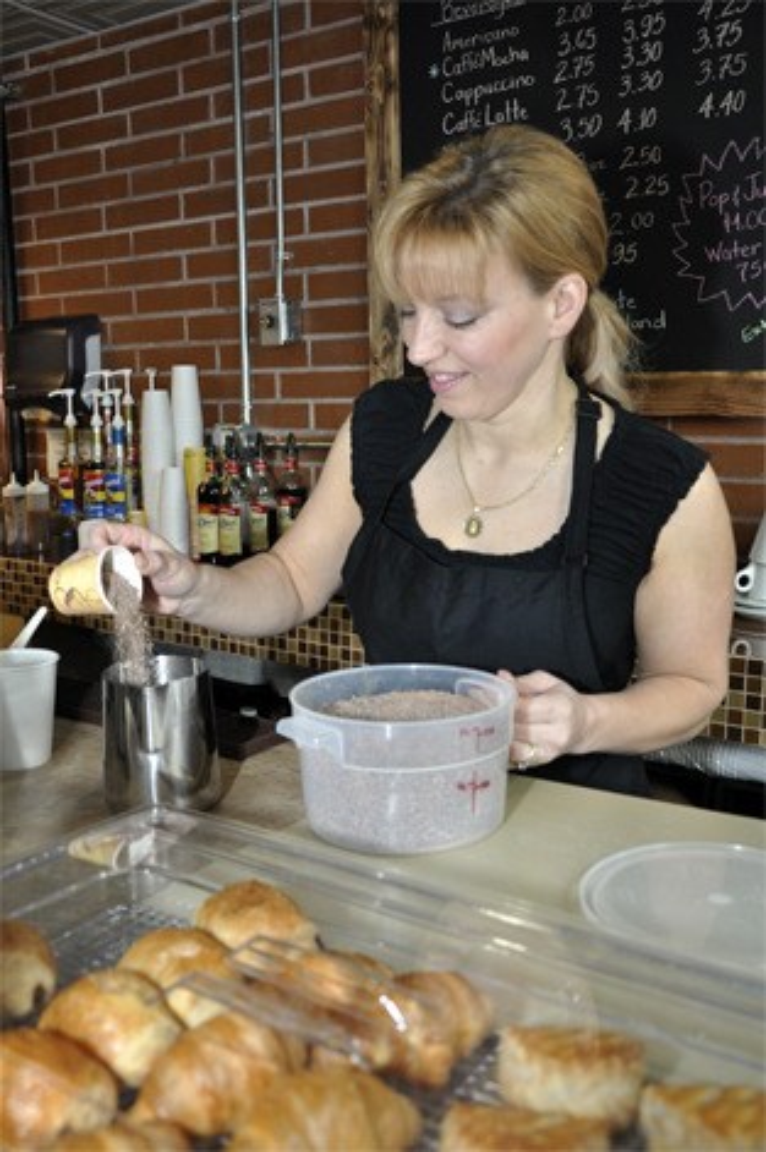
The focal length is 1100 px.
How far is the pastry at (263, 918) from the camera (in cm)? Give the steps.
Edges: (194, 923), (311, 921)
True size ≈ 8.7 cm
Apparent size = √((311 - 194)² + (923 - 921)²) = 117 px
Depth = focal length · true size / apparent size = 1100 · 8.7 / 117 = 81.8 cm
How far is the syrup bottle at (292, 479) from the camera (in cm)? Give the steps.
Edges: (289, 434), (289, 529)
True size ≈ 24.1 cm
Apparent size = 529 - 434 = 95 px
Depth = focal length · true size / apparent size = 1100 · 24.1 / 95 = 279.1 cm
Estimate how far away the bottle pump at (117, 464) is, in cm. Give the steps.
Edges: (112, 392), (116, 521)
True size ≈ 36.2 cm
Apparent size = √((116 - 112)² + (521 - 392)²) = 129 px
Depth = focal length · true size / apparent size = 1100 · 36.2 / 129 = 308.7 cm
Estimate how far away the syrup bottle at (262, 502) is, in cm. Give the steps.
Edges: (261, 436), (260, 553)
True size ≈ 29.2 cm
Apparent size = √((261 - 260)² + (553 - 436)²) = 117 px
Depth = focal length · true size / apparent size = 1100 · 29.2 / 117 = 274.5 cm
